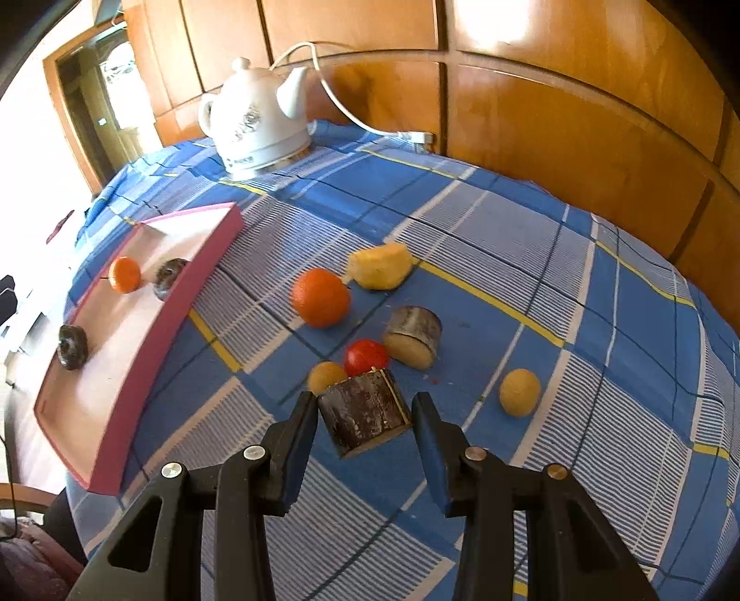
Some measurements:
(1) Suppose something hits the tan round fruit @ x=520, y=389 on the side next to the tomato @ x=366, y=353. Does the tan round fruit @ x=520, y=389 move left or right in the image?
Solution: right
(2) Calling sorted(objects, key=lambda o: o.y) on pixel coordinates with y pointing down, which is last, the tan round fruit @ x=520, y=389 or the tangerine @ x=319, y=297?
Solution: the tan round fruit
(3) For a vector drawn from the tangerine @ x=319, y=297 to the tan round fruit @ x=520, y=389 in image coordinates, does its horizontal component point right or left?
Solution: right
